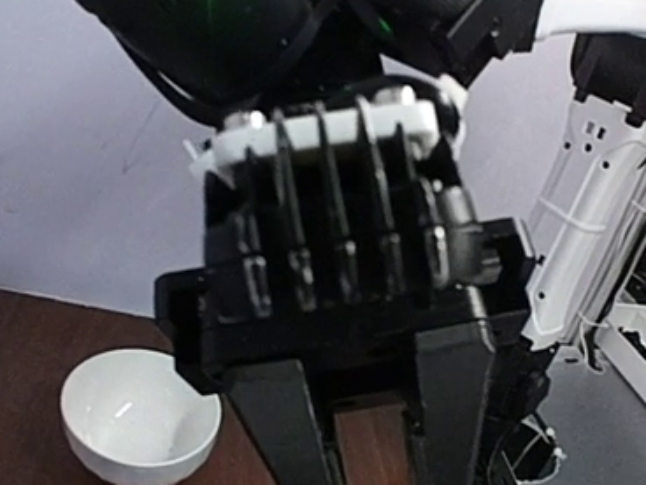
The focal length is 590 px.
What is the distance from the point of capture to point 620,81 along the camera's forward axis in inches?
14.43

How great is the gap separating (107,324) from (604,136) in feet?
1.58

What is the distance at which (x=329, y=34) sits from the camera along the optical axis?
0.18 meters

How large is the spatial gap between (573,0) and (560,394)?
1.727 ft

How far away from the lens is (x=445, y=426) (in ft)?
0.43

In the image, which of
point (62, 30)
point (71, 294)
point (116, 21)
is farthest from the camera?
point (71, 294)

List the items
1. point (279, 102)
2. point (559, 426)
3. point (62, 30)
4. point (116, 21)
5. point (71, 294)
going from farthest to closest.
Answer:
1. point (71, 294)
2. point (559, 426)
3. point (62, 30)
4. point (279, 102)
5. point (116, 21)

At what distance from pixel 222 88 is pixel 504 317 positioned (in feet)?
0.34

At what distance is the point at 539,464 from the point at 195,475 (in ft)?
1.06

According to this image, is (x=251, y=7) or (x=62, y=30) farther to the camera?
(x=62, y=30)

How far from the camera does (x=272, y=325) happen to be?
0.14m

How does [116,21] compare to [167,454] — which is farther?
[167,454]

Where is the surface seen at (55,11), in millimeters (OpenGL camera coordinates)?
(-267, 222, -512)

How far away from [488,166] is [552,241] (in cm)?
25.7

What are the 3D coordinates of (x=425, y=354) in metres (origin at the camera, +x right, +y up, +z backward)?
(0.024, -0.026, -0.133)

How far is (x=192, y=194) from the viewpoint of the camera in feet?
2.02

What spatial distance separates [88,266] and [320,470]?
0.57m

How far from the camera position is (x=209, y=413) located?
0.42m

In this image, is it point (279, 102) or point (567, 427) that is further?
point (567, 427)

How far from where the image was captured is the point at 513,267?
5.93 inches

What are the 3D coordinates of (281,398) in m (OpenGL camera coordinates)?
(-0.010, -0.036, -0.134)

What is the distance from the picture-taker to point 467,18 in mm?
178

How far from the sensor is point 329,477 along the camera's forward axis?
0.428 ft
